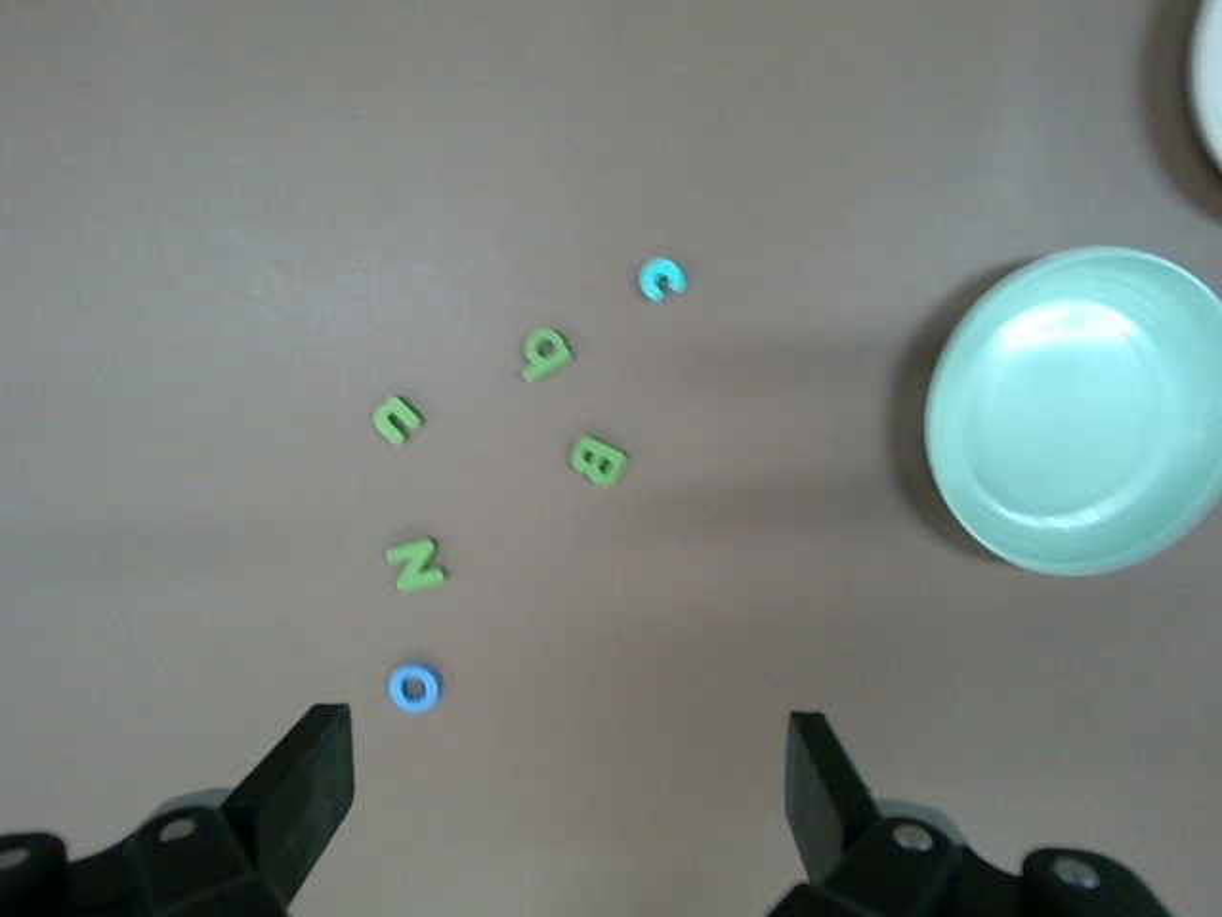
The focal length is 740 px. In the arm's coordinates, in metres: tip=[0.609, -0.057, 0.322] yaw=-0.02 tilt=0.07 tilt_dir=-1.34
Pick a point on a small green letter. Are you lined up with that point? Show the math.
Small green letter: pixel (596, 459)
Where the gripper would land: (592, 485)
Offset right in the image ~ 0.004 m
Offset up in the image ~ 0.018 m
Image right, in the arm's axes = (cos(yaw), sin(yaw)) = (cos(-0.02), sin(-0.02)) = (1.000, -0.020)
Image up, in the arm's axes = (-sin(yaw), cos(yaw)) = (0.020, 1.000)
Move = offset right * image right + offset up * image up = 0.004 * (1.000, -0.020) + 0.018 * (0.020, 1.000) = (0.004, 0.018) m
New position = tip + move = (0.609, -0.057) + (0.004, 0.018) = (0.613, -0.039) m
Distance to move = sqrt(0.004**2 + 0.018**2) = 0.018 m
Lined up (within 0.02 m)? 0.018 < 0.02, so yes
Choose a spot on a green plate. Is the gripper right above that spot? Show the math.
Green plate: pixel (1075, 405)
Where the gripper would land: (592, 485)
Offset right in the image ~ 0.309 m
Offset up in the image ~ 0.045 m
Image right, in the arm's axes = (cos(yaw), sin(yaw)) = (cos(-0.02), sin(-0.02)) = (1.000, -0.020)
Image up, in the arm's axes = (-sin(yaw), cos(yaw)) = (0.020, 1.000)
Move = offset right * image right + offset up * image up = 0.309 * (1.000, -0.020) + 0.045 * (0.020, 1.000) = (0.310, 0.039) m
New position = tip + move = (0.609, -0.057) + (0.310, 0.039) = (0.919, -0.018) m
Distance to move = sqrt(0.310**2 + 0.039**2) = 0.312 m
Lined up (within 0.02 m)? 0.312 >= 0.02, so no
